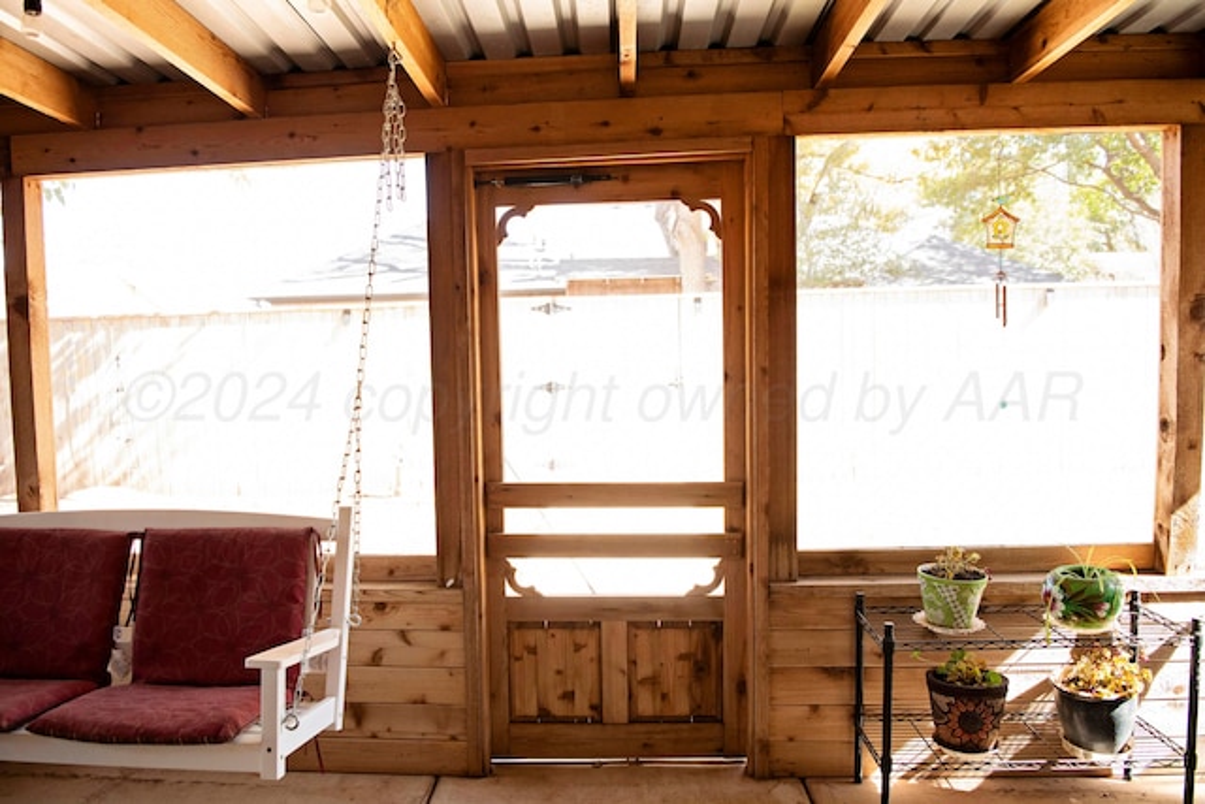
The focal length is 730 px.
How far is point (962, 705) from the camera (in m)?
2.260
